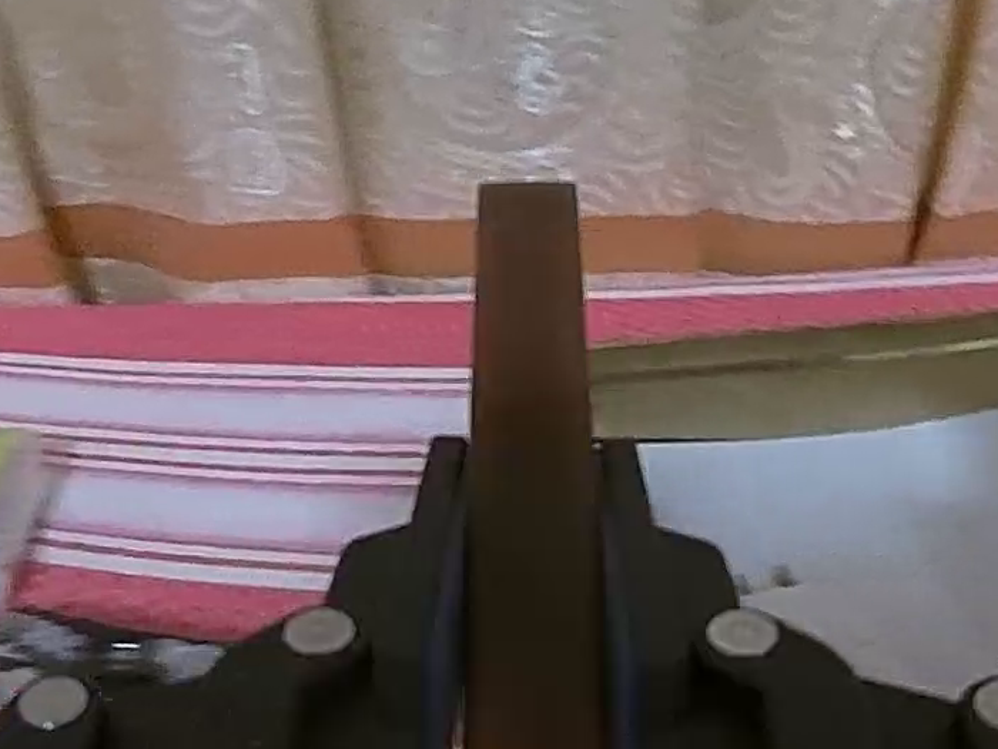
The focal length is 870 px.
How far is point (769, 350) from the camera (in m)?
0.271
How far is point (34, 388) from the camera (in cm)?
31.9
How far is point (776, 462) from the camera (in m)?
0.271
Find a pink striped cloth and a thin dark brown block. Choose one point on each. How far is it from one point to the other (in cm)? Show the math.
Pink striped cloth: at (237, 440), depth: about 29.7 cm
Thin dark brown block: at (529, 478), depth: about 10.4 cm
Difference across the image: about 11.4 cm
Depth difference = 29.7 - 10.4 = 19.3 cm
Total distance = sqrt(difference across the image^2 + depth difference^2) = sqrt(11.4^2 + 19.3^2) = 22.4 cm
